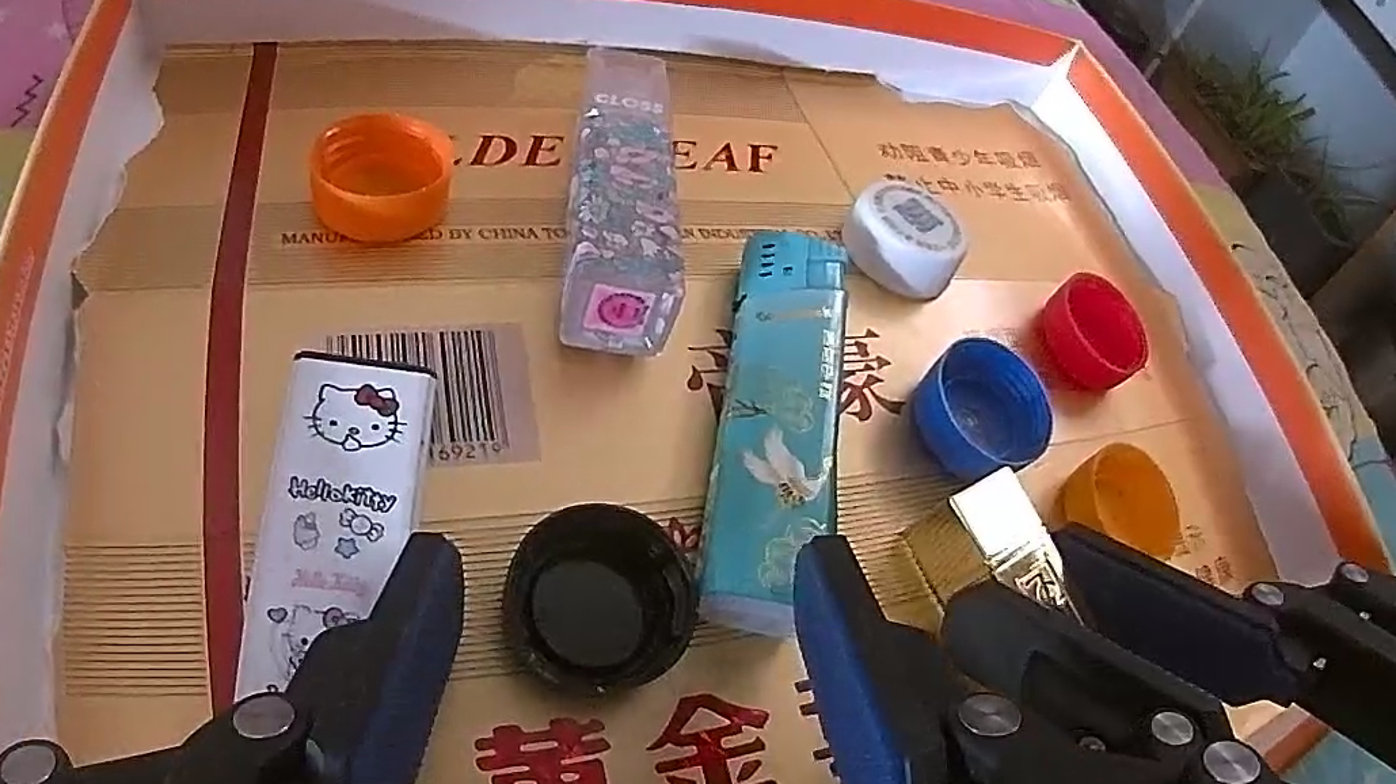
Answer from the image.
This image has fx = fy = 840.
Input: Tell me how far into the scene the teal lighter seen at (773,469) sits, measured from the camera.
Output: 142 millimetres.
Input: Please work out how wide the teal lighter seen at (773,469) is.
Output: 22 millimetres.
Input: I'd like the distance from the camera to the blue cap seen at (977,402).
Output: 172 millimetres.
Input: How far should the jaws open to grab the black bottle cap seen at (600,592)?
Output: 31 millimetres.
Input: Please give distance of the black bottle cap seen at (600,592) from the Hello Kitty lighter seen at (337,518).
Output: 43 millimetres.
